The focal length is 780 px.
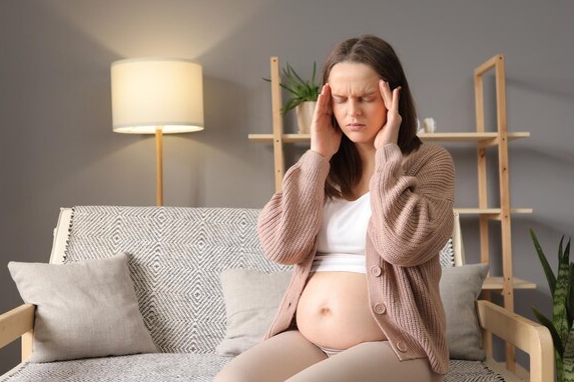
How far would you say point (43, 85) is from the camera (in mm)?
3598

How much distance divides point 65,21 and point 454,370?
8.09 ft

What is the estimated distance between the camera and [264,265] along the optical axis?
2.51 metres

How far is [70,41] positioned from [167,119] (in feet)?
2.55

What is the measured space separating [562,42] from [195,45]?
173 centimetres

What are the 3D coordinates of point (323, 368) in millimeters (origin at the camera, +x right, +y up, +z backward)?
(71, -353, -1538)

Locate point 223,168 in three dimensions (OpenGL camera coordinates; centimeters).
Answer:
(-30, 11, -363)

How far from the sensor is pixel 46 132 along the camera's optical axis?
11.8 ft

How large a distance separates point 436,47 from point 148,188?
4.93ft

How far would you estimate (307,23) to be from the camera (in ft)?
12.0

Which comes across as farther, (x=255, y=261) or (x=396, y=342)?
(x=255, y=261)

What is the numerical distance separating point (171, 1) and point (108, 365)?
6.55ft

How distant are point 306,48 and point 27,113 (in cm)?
133

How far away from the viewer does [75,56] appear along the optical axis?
3.61 metres

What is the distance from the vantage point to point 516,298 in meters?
3.67

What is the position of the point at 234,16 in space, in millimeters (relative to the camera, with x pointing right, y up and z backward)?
(-244, 818, -3636)

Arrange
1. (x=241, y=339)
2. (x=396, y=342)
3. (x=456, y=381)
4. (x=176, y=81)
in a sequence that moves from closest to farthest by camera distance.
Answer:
(x=396, y=342)
(x=456, y=381)
(x=241, y=339)
(x=176, y=81)

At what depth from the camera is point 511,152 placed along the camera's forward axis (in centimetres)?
366

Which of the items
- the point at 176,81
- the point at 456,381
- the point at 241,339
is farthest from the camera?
the point at 176,81

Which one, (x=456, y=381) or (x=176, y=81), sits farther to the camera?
(x=176, y=81)

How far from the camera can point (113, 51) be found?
3.62 metres

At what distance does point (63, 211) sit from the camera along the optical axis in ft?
8.62

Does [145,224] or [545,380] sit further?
[145,224]
